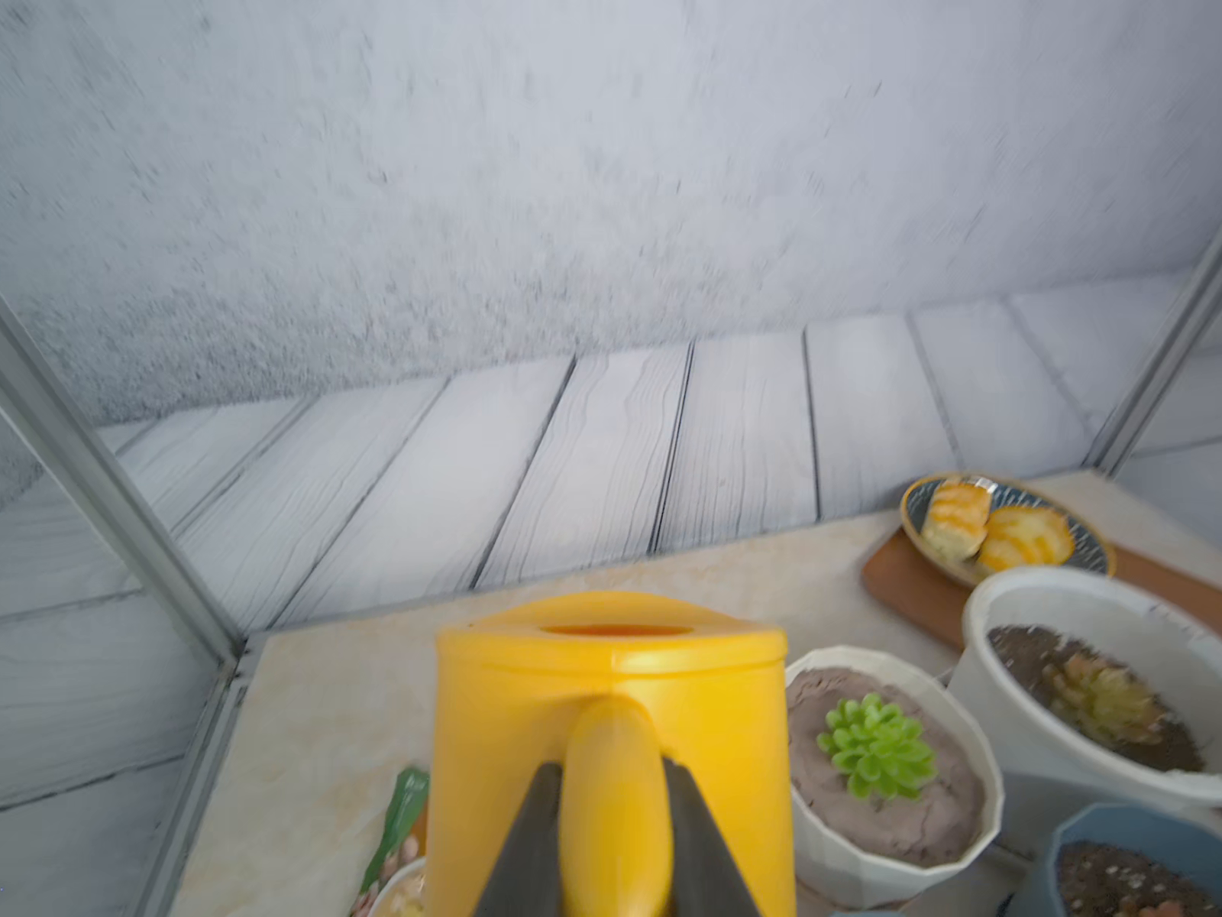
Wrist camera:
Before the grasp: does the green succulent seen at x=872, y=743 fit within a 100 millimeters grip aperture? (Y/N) Y
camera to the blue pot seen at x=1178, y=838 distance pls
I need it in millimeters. 288 millimeters
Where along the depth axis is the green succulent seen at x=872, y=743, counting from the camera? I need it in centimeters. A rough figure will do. 33 centimeters
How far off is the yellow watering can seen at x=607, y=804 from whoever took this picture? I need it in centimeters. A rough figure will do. 6 centimeters
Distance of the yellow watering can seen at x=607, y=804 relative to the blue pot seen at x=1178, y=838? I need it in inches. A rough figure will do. 17 inches
